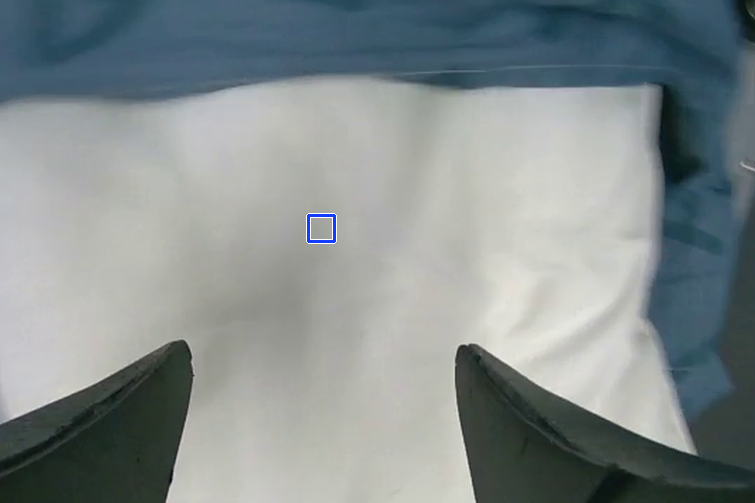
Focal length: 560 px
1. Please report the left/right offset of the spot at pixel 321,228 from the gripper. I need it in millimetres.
Left: 8 mm
